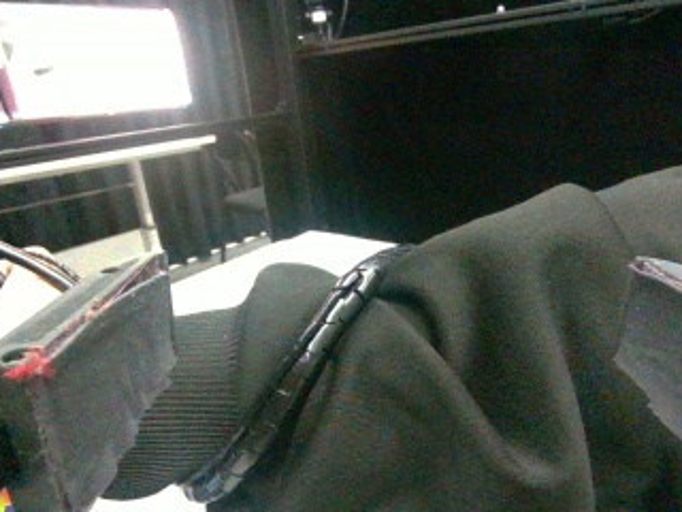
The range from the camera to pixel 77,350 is 66 mm.
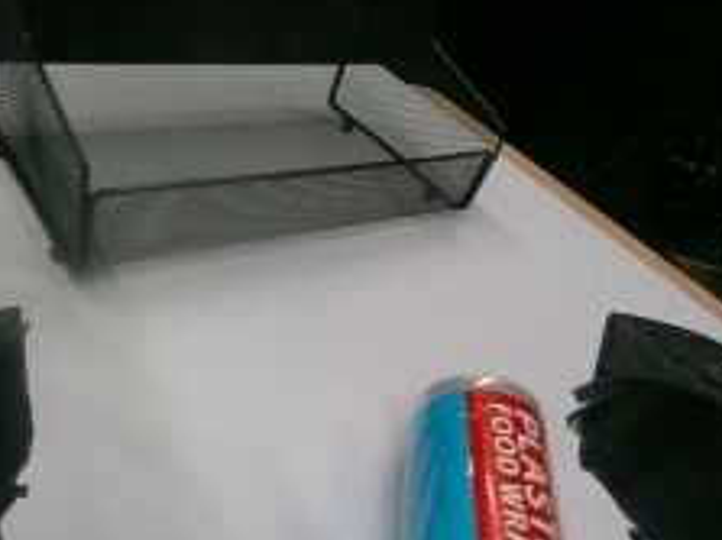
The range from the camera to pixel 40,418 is 285 mm.
